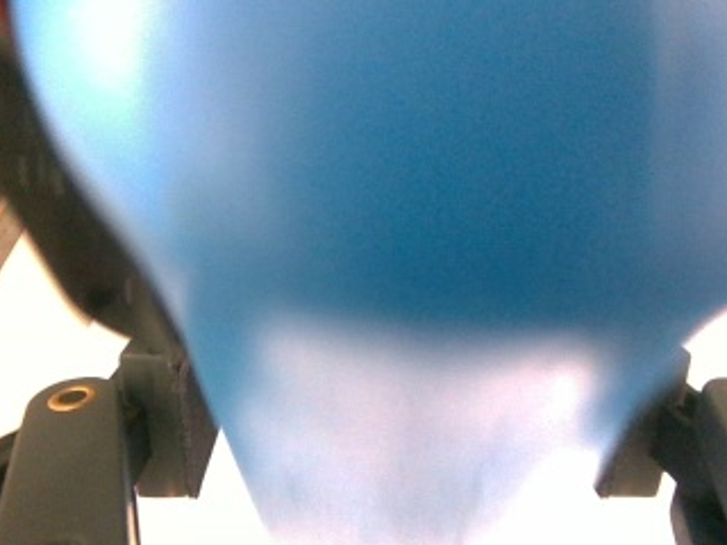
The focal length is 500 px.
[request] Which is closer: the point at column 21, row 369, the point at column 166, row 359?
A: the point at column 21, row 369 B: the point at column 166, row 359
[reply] B
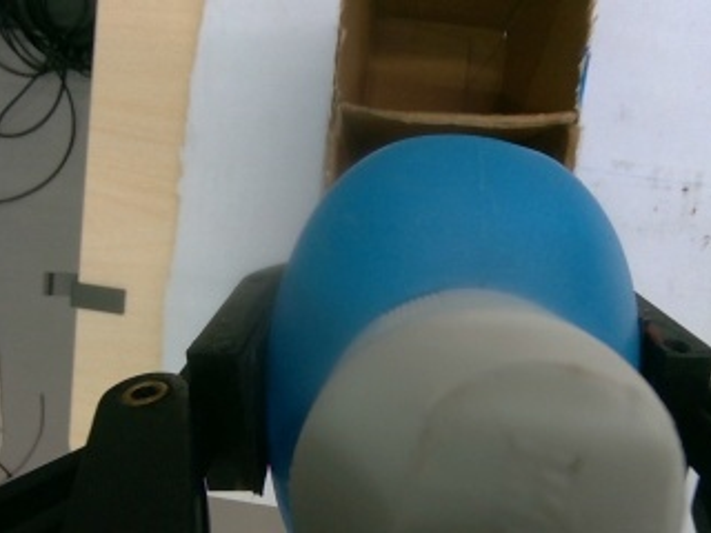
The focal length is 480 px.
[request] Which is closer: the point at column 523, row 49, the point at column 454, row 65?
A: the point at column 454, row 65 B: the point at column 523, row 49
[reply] B
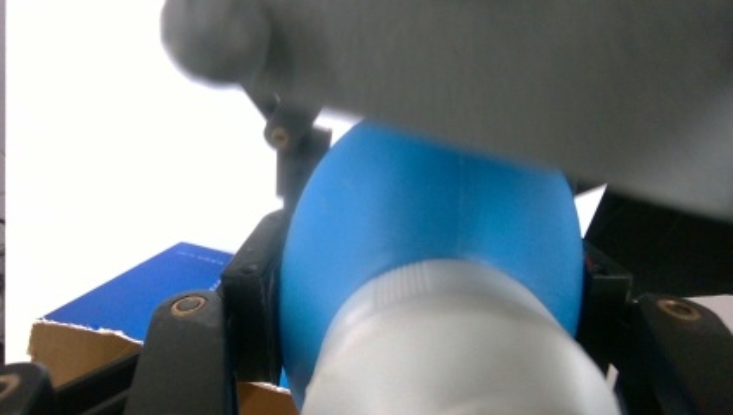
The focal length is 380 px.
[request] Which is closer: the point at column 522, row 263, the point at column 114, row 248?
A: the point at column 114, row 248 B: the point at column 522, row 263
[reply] B
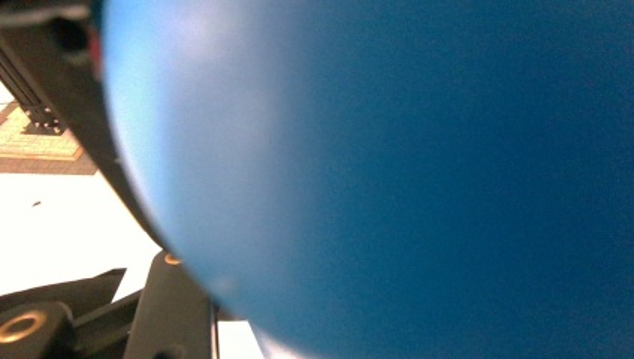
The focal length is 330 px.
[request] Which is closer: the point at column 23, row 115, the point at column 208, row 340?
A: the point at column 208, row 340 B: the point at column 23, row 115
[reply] A
